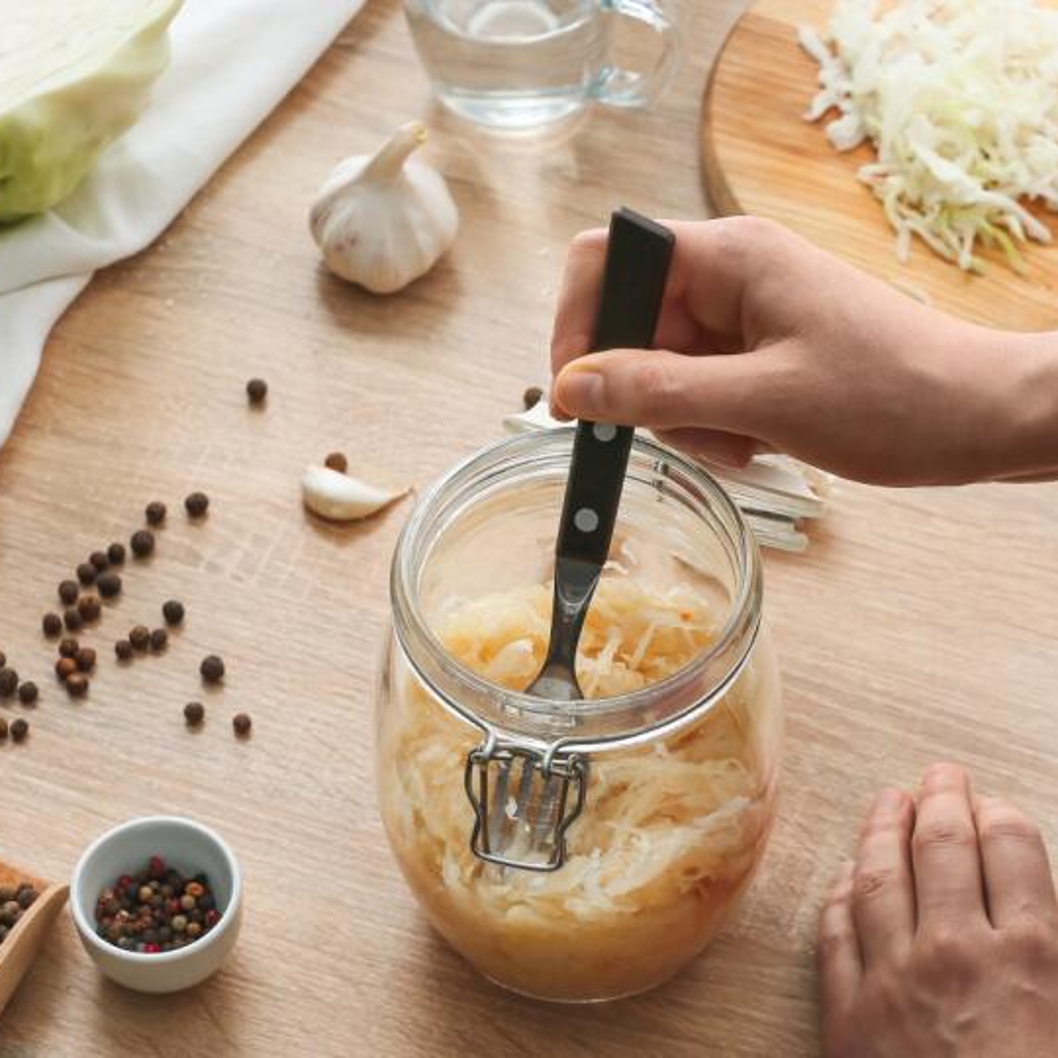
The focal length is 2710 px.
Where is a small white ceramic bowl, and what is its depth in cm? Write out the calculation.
Location: (179, 855)
Edge pixels: (153, 816), (165, 990)
Size in the image = √((165 − 153)² + (990 − 816)²) = 174 px
Actual size ≈ 4.9 cm
Depth = focal length × actual size ÷ size in the image = 2710 × 4.9 ÷ 174 = 76.3 cm
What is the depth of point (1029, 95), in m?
0.99
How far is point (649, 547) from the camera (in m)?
0.78
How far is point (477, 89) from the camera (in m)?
0.99
